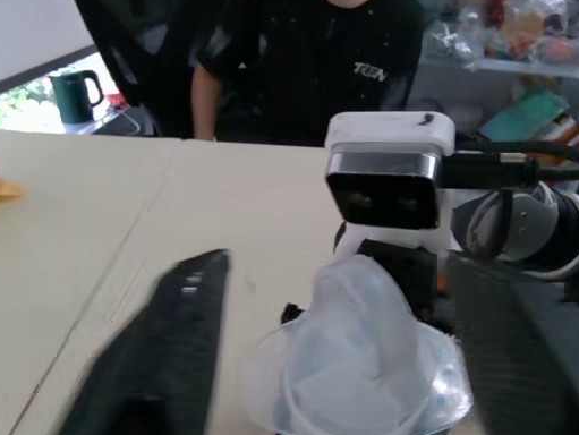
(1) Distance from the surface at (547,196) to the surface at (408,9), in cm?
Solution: 77 cm
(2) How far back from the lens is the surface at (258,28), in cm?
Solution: 94 cm
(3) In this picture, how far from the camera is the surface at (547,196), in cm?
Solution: 28 cm
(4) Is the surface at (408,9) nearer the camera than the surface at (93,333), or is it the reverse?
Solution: the surface at (93,333)
